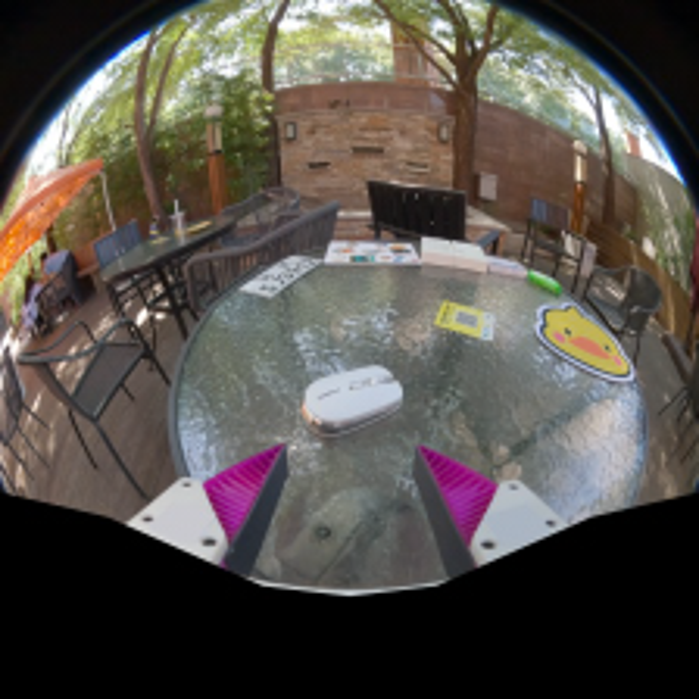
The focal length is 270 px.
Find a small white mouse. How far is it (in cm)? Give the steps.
Location: (347, 400)
Edges: (304, 416), (398, 384)
Apparent size = √((398 - 304)² + (416 - 384)²) = 99 px
True size ≈ 9.4 cm
Depth = focal length · true size / apparent size = 270 · 9.4 / 99 = 25.6 cm
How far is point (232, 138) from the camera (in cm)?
250.1
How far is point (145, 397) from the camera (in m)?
1.21
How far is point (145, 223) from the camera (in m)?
2.98
